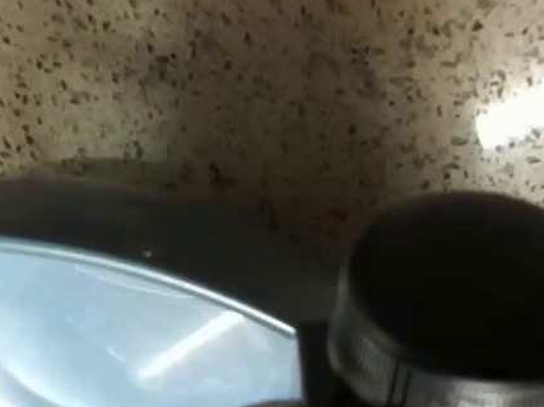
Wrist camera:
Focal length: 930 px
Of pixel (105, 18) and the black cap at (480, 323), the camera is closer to the black cap at (480, 323).
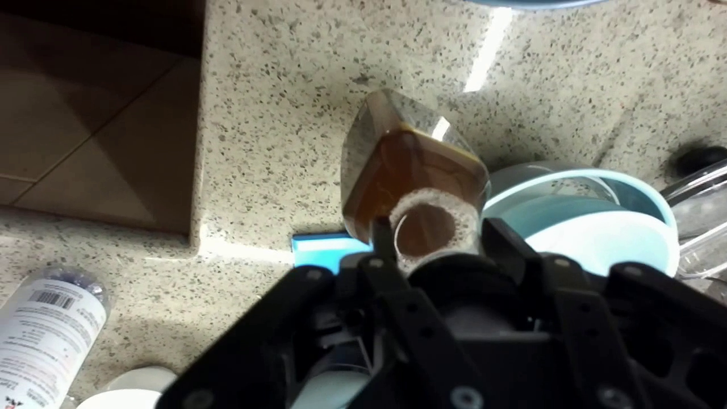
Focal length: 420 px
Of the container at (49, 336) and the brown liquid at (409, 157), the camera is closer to the brown liquid.
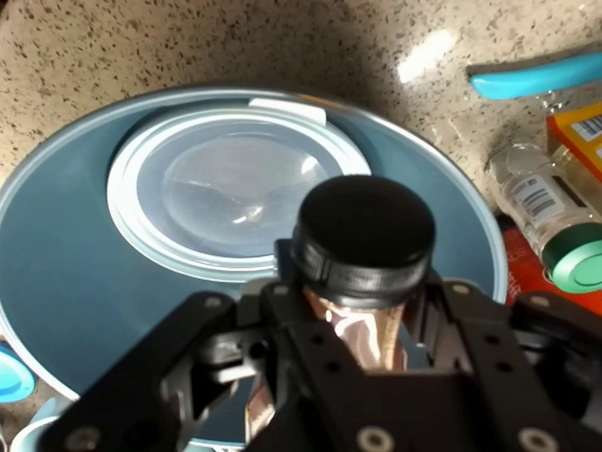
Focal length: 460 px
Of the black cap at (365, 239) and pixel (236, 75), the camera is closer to the black cap at (365, 239).
